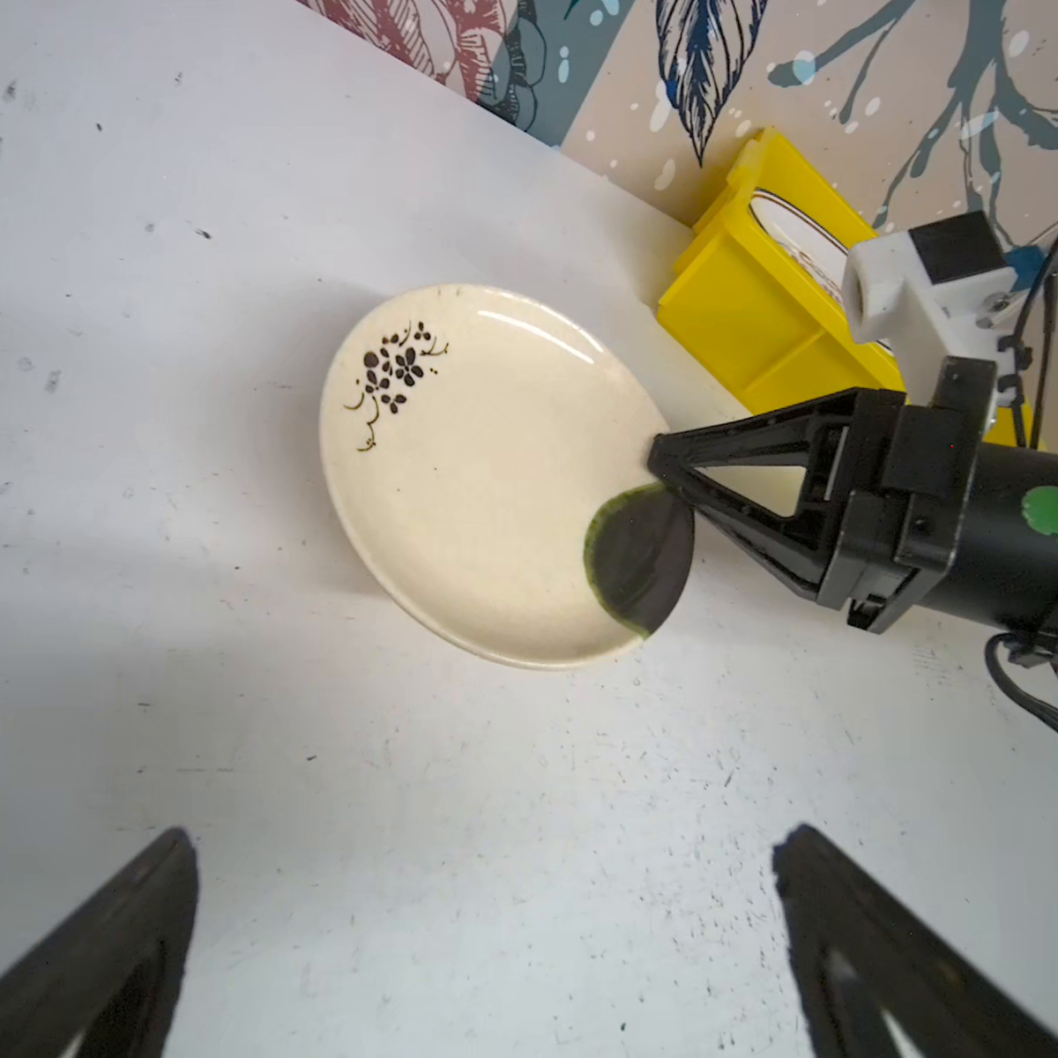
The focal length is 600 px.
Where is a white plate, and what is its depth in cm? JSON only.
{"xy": [485, 420], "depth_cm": 23.5}
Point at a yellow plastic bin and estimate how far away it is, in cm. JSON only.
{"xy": [749, 306], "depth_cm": 44.3}
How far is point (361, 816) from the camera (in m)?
0.211
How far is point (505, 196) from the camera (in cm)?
45.5
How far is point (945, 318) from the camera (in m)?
0.223
